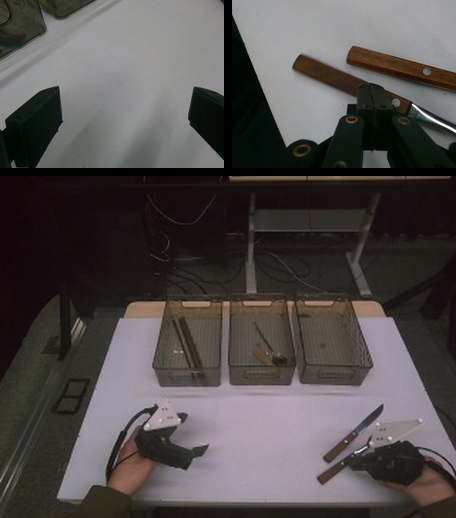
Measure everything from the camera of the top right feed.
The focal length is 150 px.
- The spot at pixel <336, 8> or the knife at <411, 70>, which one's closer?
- the knife at <411, 70>
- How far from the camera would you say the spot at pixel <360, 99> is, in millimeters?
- approx. 81 millimeters
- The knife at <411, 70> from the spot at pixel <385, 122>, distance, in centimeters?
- approx. 5.4 centimeters
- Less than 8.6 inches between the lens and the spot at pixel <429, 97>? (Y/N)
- Y
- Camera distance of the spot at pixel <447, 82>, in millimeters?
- approx. 102 millimeters
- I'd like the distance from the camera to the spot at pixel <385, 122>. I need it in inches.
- approx. 2.8 inches
